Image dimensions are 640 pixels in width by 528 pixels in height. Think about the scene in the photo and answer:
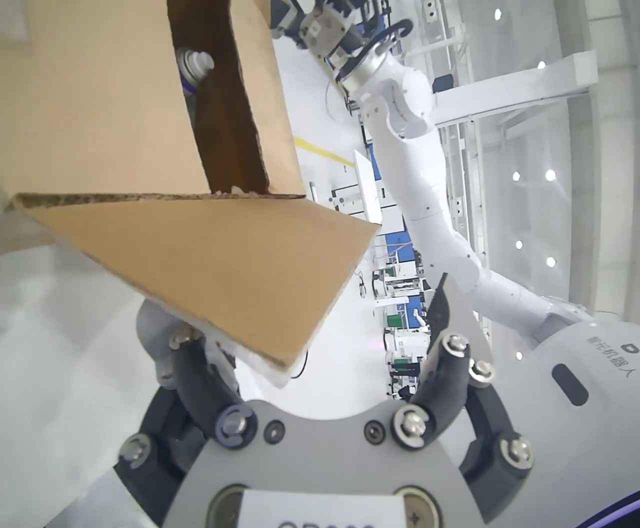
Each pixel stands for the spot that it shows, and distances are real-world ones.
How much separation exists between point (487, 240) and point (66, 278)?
727.5 centimetres

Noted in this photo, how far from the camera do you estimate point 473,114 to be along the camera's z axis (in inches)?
171.25

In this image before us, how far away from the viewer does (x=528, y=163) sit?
5154mm

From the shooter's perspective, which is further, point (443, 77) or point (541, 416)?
point (443, 77)

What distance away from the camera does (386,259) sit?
5.303 metres

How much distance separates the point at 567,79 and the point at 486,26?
2.062 metres

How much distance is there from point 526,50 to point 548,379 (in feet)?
21.494

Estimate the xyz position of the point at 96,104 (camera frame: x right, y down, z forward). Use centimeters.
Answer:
(-12.1, -8.4, 11.6)

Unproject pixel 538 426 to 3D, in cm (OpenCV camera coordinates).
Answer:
(25.9, 19.8, 26.6)

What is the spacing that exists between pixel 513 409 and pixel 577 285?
273.89 inches

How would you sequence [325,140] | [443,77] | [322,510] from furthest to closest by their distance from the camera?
[443,77] → [325,140] → [322,510]

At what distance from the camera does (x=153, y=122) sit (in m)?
0.147

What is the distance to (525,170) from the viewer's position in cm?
523.6

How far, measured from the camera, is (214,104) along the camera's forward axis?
26.5cm

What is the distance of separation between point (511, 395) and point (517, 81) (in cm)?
582.4

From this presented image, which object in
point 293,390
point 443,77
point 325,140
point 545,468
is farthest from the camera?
point 443,77

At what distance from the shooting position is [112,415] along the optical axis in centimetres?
22.2

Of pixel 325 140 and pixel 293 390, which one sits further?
pixel 325 140

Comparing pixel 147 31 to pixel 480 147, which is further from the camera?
pixel 480 147

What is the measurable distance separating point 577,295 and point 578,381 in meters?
7.027

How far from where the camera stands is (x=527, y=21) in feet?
12.178

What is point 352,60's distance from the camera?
317 millimetres

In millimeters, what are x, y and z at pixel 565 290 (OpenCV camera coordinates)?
(5567, 611, 5206)
